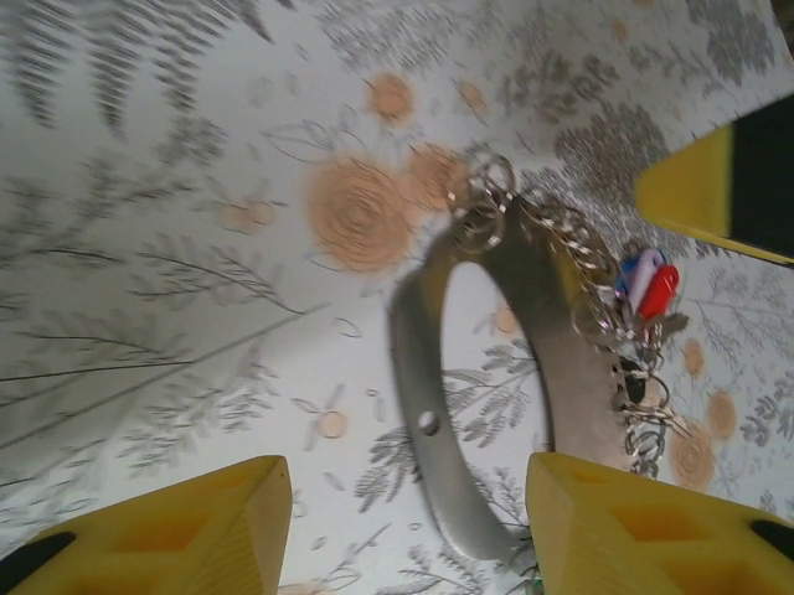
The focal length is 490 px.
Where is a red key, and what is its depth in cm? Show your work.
Location: (663, 285)
Edge pixels: (647, 319), (673, 267)
Apparent span = √((673 - 647)² + (319 - 267)²) = 58 px
Real span ≈ 3.3 cm
Depth = focal length × real span / apparent span = 490 × 3.3 / 58 = 27.9 cm
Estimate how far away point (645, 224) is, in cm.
27.6
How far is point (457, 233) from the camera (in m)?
0.207
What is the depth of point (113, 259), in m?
0.142
